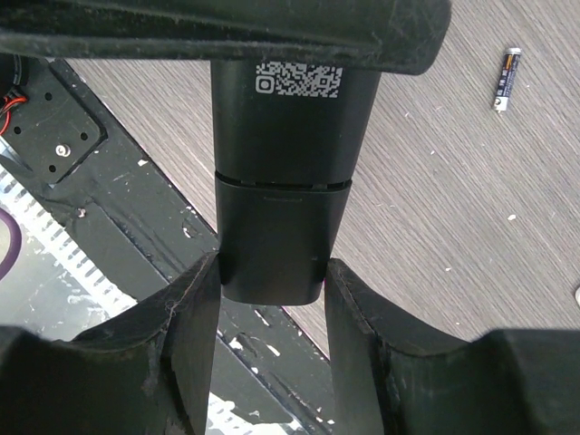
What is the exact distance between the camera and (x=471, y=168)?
0.297 meters

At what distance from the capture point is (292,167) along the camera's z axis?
0.105 m

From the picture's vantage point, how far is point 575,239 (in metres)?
0.303

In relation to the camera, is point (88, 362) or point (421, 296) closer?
point (88, 362)

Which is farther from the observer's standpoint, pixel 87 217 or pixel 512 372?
pixel 87 217

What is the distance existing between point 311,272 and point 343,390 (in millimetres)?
47

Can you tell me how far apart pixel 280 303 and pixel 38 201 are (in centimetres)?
28.4

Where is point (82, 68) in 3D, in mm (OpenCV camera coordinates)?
(-162, -117, 301)

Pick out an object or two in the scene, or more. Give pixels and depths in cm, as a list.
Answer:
- black remote [285, 145]: 10.1 cm

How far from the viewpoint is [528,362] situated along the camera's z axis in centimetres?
3.3

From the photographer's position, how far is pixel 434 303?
12.77 inches

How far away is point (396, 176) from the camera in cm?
30.2

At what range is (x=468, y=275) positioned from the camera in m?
0.317

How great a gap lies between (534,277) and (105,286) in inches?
14.11

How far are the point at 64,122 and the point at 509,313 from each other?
389 millimetres

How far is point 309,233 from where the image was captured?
0.120 meters

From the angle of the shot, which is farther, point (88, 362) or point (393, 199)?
point (393, 199)

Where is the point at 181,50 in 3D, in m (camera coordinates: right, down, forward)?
(-0.018, -0.028, 0.064)
